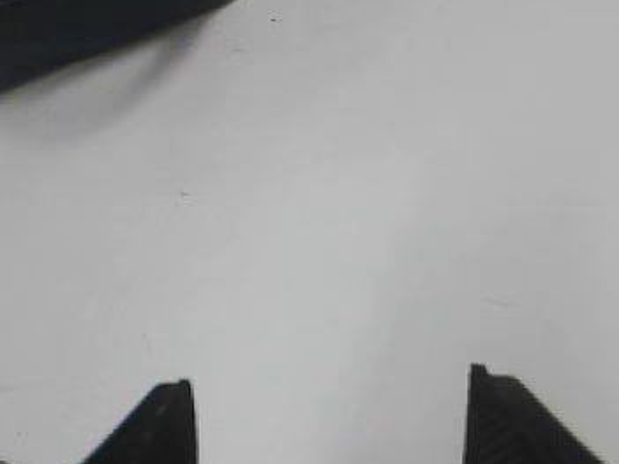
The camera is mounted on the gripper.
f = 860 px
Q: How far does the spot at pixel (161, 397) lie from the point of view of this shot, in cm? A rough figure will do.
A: Depth: 11 centimeters.
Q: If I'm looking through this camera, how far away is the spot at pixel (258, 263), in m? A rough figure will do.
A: Maybe 0.39 meters.
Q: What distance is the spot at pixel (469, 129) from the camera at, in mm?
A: Approximately 440 millimeters.
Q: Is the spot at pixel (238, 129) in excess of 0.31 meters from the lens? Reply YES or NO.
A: YES
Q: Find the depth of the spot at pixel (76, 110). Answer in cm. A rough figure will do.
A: Maybe 43 centimeters.
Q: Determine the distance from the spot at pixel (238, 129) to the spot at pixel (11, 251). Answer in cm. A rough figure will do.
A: 12 centimeters
